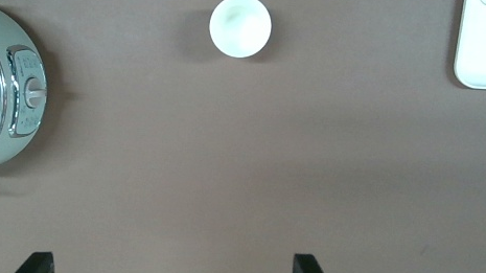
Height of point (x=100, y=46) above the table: 0 centimetres
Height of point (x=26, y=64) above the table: 8 centimetres
